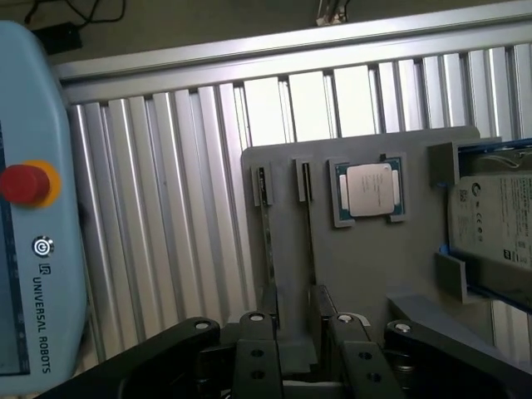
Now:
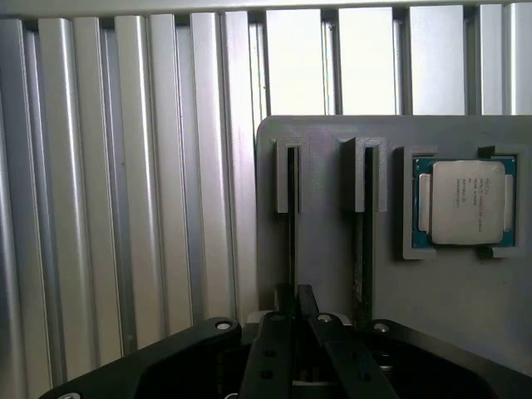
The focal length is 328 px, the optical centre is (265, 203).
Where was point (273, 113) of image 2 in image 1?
[252, 144]
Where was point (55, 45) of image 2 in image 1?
[119, 115]
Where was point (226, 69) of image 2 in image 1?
[222, 119]
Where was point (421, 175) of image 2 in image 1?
[340, 176]
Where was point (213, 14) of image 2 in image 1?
[211, 87]
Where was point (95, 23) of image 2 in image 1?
[141, 99]
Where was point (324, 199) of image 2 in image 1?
[287, 194]
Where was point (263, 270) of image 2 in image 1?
[253, 240]
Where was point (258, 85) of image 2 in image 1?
[244, 127]
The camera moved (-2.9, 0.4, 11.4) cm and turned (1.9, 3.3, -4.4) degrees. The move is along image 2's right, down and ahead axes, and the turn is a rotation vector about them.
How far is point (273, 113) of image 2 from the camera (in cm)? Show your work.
Match in image 1: (252, 144)
Lens distortion: small
Without the rotation = (252, 144) rotated by (-1.9, -3.3, 4.4) degrees = (237, 153)
Disparity in y = 153 - 113 = 40 px
Pixels from centre = 153 - 203 = -50 px
Depth = (focal length * move down - pixels from centre * move ahead) / disparity = (328 * 0.4 - (-50) * 11.4) / 40 = (131.2 - (-570)) / 40 = 701.2 / 40 = 17.5 cm
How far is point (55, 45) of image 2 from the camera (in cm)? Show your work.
Match in image 1: (119, 115)
Lens distortion: small
Without the rotation = (119, 115) rotated by (-1.9, -3.3, 4.4) degrees = (104, 113)
Disparity in y = 113 - 45 = 68 px
Pixels from centre = 113 - 203 = -90 px
Depth = (focal length * move down - pixels from centre * move ahead) / disparity = (328 * 0.4 - (-90) * 11.4) / 68 = (131.2 - (-1026)) / 68 = 1157.2 / 68 = 17.0 cm
